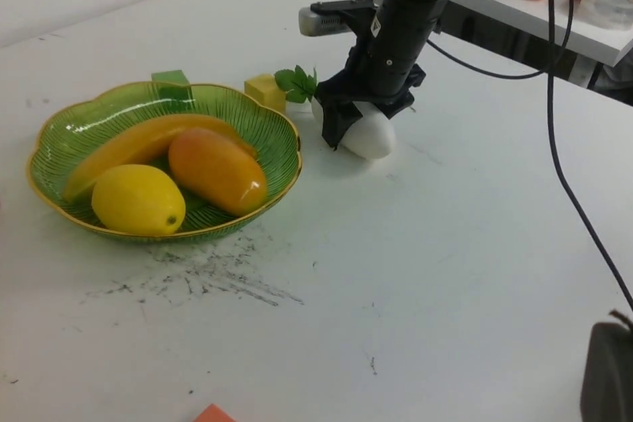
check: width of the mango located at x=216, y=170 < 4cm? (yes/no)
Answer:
No
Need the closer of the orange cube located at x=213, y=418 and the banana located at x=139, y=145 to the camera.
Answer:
The orange cube
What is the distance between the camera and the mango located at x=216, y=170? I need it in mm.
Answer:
Approx. 560mm
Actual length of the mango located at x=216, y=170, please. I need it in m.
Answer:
Approx. 0.104m
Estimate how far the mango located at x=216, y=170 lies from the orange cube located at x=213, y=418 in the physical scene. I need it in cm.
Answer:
Approx. 24.2cm
